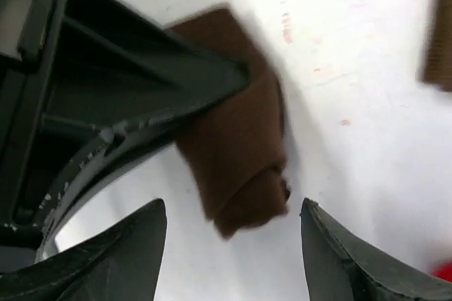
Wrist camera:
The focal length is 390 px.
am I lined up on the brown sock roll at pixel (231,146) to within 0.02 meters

Yes.

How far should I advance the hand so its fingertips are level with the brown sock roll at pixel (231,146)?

Approx. 26 millimeters.

